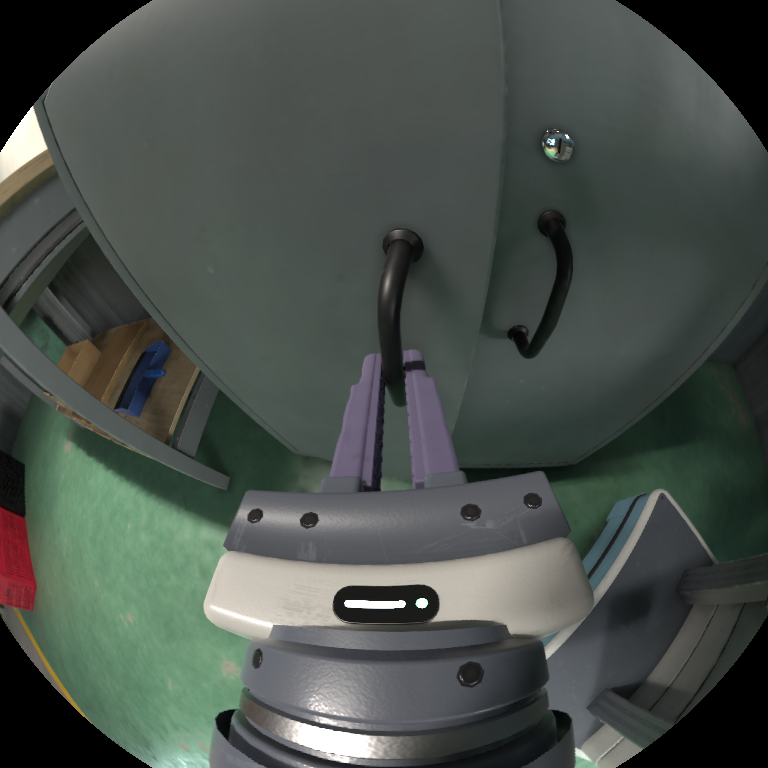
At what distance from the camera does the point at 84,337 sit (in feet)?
3.614

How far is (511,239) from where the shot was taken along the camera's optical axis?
15.0 cm

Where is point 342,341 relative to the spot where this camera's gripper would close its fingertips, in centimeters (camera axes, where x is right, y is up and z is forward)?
(-3.8, 2.0, 3.7)

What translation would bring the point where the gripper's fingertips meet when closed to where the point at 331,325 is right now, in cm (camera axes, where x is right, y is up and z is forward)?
(-4.5, 3.0, 2.4)

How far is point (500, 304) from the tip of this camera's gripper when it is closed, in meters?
0.108

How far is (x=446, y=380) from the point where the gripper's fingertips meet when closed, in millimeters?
63

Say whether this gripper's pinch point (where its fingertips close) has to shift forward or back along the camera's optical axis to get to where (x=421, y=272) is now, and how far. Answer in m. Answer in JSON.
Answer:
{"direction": "back", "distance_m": 0.035}

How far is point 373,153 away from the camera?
3.28 inches

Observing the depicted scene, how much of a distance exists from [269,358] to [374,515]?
243 millimetres

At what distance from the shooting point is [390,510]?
57 millimetres

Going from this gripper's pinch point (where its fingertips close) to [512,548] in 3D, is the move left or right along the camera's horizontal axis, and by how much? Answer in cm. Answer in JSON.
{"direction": "right", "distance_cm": 2.0}

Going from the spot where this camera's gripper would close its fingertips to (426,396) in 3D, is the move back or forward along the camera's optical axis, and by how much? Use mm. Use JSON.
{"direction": "back", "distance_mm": 54}

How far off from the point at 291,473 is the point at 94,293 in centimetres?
142.6

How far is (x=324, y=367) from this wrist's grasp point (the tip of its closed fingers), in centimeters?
10.0

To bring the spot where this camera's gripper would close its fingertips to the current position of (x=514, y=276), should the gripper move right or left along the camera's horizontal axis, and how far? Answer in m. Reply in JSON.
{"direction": "right", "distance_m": 0.091}

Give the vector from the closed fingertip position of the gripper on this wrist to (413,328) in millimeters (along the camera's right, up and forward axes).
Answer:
(13, 23, 4)

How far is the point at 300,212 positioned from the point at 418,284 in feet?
0.246

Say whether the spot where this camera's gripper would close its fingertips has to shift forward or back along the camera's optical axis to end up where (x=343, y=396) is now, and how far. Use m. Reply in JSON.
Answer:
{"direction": "forward", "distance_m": 0.122}

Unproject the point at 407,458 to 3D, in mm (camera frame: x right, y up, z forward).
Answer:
(38, -122, 430)

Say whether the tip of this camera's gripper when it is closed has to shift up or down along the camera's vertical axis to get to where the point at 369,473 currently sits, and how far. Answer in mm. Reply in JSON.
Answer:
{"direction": "down", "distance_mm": 41}
